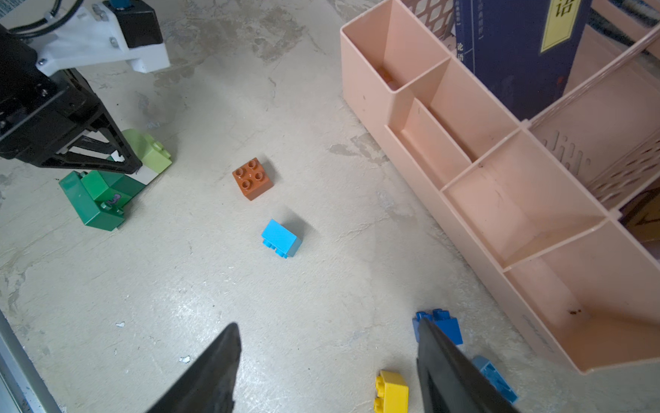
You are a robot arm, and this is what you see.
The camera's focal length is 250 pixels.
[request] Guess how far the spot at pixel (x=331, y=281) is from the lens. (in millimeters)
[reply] 264 mm
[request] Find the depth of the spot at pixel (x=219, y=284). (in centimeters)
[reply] 26.9 cm
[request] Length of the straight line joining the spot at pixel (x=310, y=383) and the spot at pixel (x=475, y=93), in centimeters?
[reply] 28.3 cm
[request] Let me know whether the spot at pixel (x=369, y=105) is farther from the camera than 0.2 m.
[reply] Yep
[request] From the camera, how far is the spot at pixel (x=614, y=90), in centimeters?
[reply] 29.5 cm
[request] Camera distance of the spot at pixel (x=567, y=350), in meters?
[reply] 0.217 m
